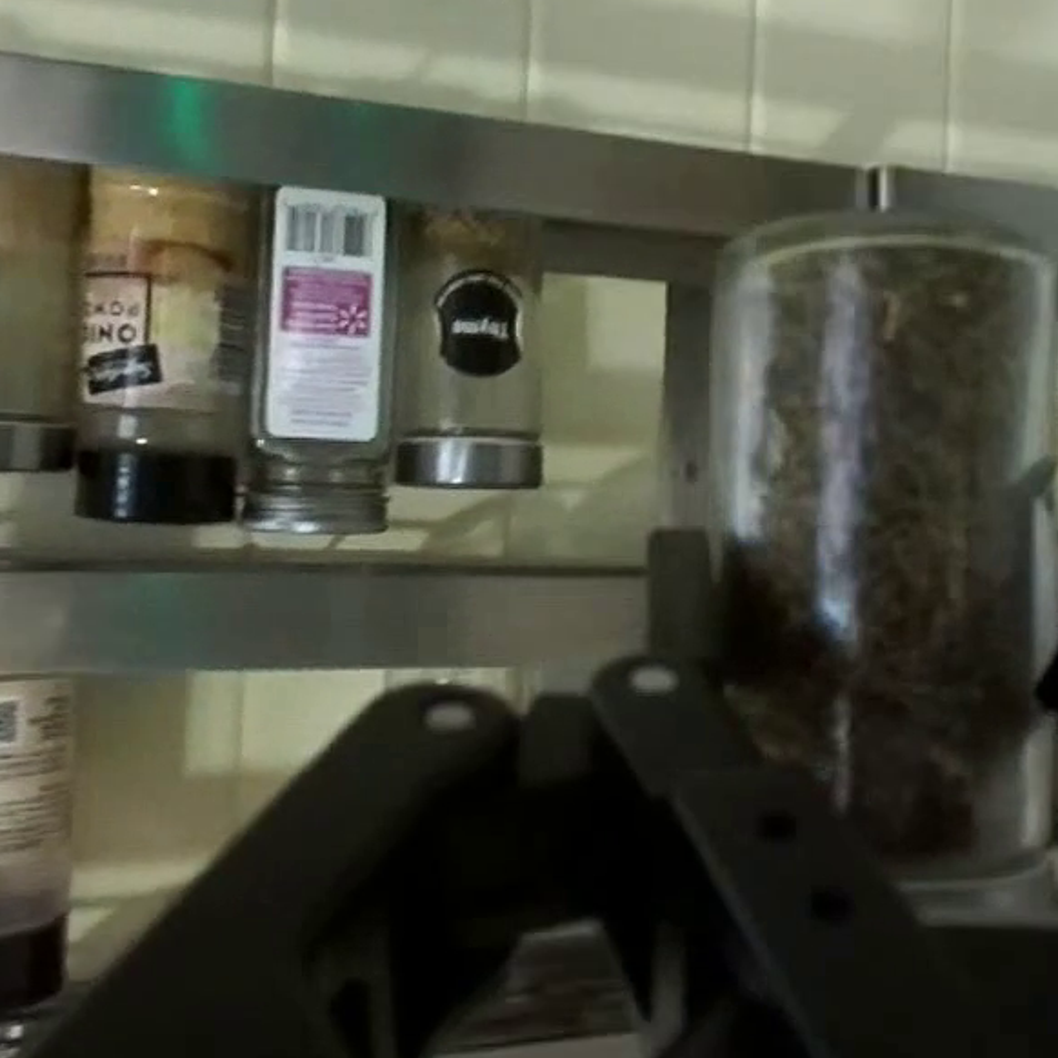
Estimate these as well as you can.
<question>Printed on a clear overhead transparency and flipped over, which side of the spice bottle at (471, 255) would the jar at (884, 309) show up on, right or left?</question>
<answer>left</answer>
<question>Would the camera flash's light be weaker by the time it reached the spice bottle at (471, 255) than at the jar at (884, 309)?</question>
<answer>yes</answer>
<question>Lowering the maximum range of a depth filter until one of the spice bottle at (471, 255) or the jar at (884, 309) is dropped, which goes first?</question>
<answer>the spice bottle</answer>
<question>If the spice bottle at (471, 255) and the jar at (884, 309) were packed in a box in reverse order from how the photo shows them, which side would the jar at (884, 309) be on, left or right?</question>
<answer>left</answer>
